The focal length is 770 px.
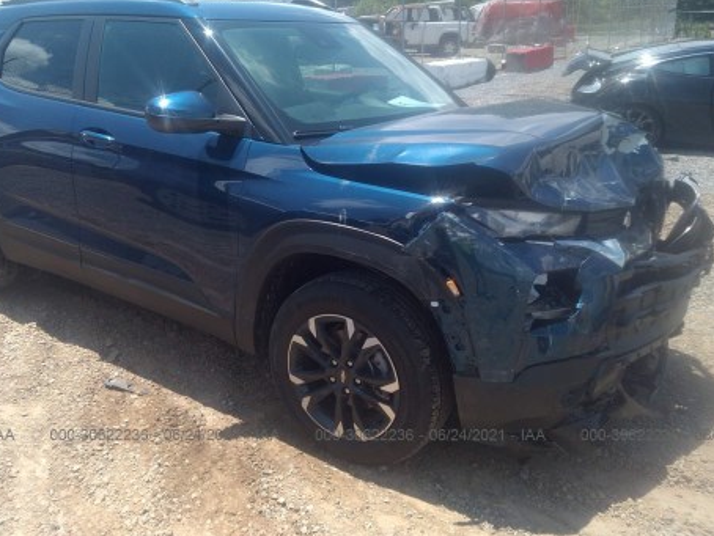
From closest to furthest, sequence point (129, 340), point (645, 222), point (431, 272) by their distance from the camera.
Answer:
point (431, 272) → point (645, 222) → point (129, 340)

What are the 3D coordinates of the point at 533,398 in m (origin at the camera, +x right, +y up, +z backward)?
(0.63, -0.46, -2.81)

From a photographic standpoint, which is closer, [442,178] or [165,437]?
[442,178]

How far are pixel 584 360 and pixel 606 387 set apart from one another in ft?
0.89

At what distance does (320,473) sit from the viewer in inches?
126

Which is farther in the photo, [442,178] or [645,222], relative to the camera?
[645,222]

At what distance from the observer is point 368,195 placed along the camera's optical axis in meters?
2.92

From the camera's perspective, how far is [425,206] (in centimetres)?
279

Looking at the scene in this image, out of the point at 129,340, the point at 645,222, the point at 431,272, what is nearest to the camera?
the point at 431,272

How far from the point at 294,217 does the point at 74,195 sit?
1.52 m

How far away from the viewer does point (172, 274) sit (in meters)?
3.62

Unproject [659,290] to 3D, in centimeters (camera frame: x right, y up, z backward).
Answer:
(116, -8, -304)

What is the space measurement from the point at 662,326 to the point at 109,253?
2610 mm

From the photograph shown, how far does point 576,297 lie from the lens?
2762 mm

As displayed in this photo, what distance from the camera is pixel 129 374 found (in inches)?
159

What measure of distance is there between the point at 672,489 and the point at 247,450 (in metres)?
1.74

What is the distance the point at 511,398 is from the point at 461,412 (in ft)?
0.65

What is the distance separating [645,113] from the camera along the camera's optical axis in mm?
9772

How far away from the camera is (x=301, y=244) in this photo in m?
3.05

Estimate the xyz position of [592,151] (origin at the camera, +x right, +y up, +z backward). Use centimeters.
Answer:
(99, 49, -330)

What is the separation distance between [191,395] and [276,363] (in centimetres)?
75

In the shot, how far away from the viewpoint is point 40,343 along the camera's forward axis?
436 cm
